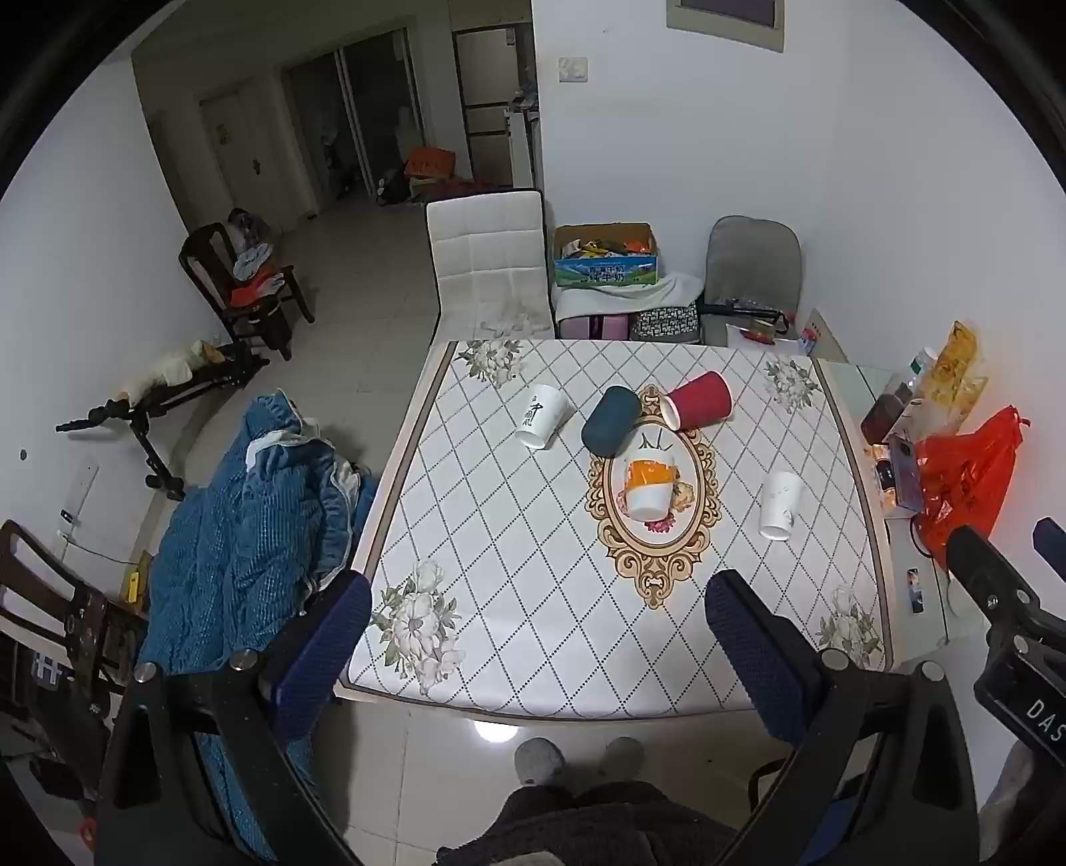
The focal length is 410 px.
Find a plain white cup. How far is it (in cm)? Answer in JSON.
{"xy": [780, 505], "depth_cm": 52.3}
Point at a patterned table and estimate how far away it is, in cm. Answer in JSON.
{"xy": [507, 640], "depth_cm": 49.9}
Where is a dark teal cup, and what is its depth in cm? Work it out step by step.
Position in the image: (611, 422)
Edges: (592, 411), (631, 432)
Size in the image = √((631 − 592)² + (432 − 411)²) = 44 px
Real size ≈ 7.1 cm
Depth = focal length × real size / size in the image = 410 × 7.1 / 44 = 66.2 cm
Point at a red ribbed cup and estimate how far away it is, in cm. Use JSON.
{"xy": [700, 398], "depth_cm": 63.6}
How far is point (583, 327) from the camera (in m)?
1.327
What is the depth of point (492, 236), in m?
1.242
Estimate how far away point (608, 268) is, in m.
1.192
